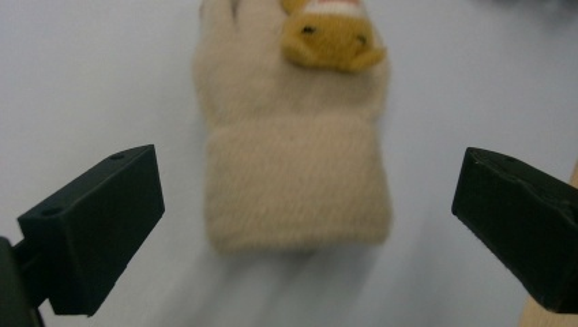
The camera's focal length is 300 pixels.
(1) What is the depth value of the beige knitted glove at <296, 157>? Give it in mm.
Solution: 127 mm or so.
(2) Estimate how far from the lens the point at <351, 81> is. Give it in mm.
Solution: About 158 mm from the camera.
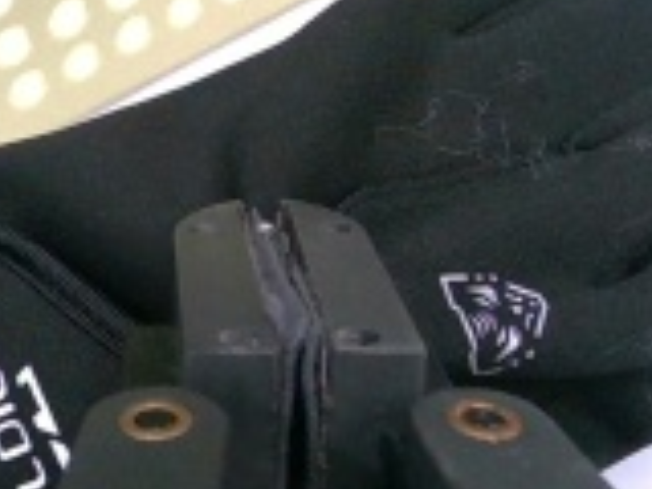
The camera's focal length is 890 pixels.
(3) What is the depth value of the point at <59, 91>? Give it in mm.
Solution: 215 mm or so.
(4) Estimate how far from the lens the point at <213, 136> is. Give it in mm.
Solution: About 194 mm from the camera.
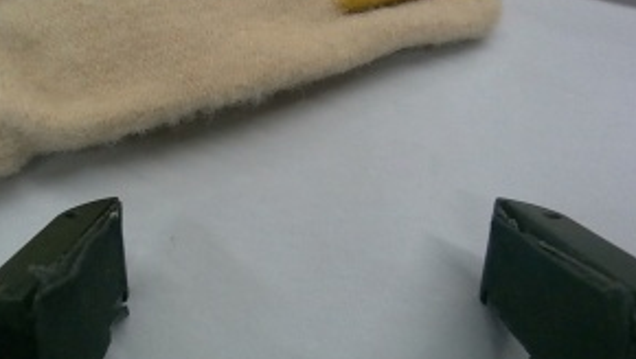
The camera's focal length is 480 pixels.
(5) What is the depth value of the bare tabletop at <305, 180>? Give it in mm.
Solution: 120 mm or so.
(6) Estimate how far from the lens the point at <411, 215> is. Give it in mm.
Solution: About 119 mm from the camera.
